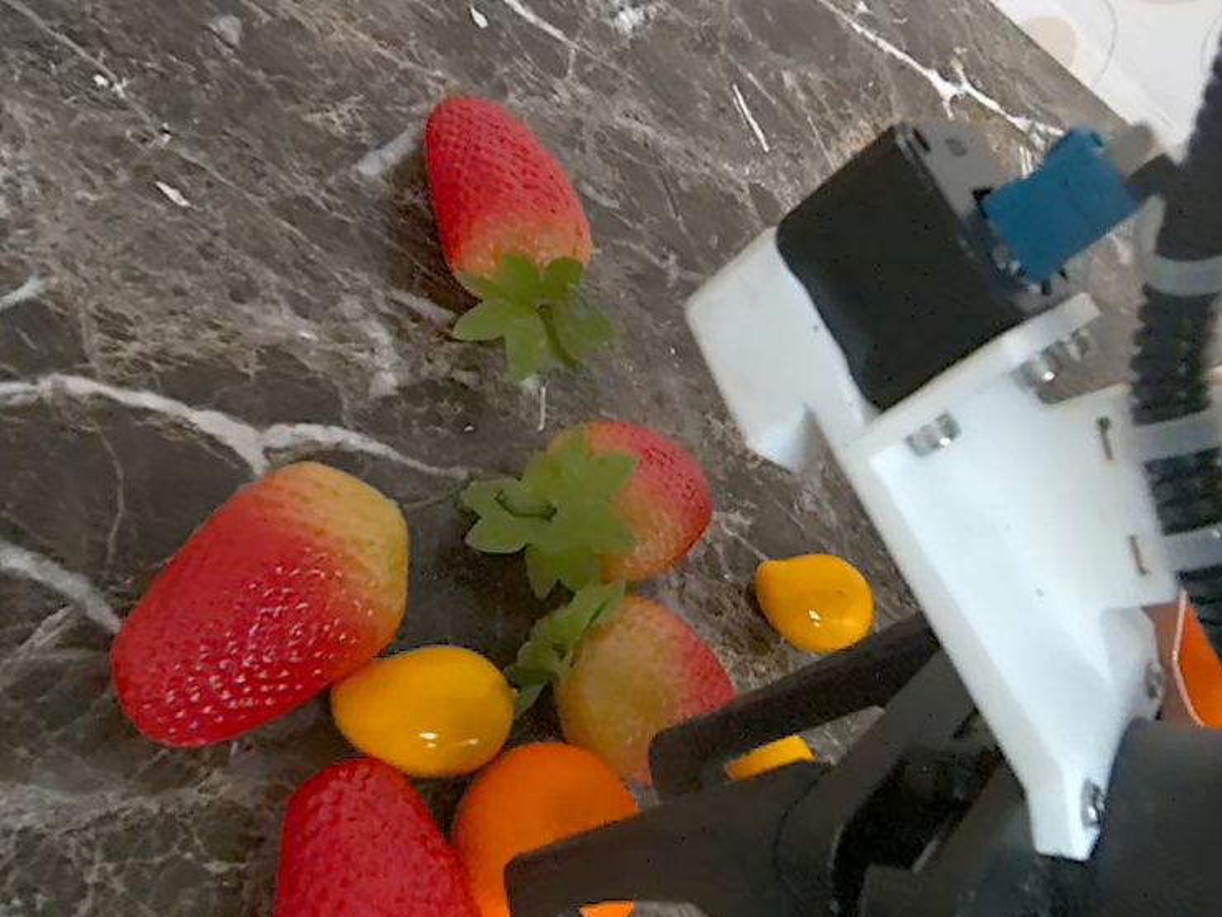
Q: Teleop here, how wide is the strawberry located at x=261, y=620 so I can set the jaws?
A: The strawberry located at x=261, y=620: about 3.8 centimetres.
